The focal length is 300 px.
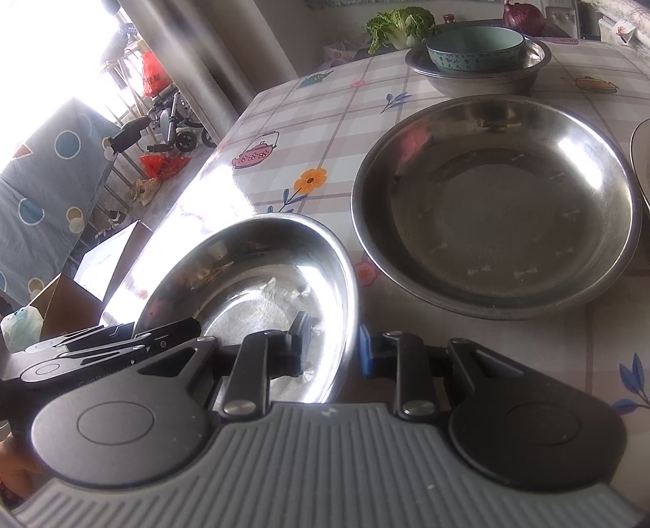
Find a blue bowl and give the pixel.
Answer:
[475, 51]

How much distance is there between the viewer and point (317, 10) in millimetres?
1615

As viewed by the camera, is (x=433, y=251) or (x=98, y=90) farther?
(x=98, y=90)

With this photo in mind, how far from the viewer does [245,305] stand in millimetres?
200

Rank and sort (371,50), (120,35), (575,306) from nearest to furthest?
1. (575,306)
2. (371,50)
3. (120,35)

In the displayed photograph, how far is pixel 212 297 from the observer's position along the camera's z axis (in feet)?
0.701

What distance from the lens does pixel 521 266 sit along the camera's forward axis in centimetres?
15.6

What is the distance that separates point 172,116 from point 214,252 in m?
1.721

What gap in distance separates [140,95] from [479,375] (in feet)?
8.855

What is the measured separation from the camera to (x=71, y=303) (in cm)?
42.5

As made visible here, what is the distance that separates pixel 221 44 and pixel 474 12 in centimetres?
154.6

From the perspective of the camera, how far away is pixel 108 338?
0.193 meters

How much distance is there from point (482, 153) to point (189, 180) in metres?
1.818

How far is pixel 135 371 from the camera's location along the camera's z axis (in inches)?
2.43

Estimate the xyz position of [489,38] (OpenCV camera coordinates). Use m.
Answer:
(0.191, -0.249, 0.260)

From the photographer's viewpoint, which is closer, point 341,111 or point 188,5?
point 341,111

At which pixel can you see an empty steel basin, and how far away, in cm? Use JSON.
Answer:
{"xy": [496, 203], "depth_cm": 18.9}

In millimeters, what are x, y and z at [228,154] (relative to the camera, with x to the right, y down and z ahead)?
(-156, -143, 436)

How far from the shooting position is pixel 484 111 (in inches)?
8.30
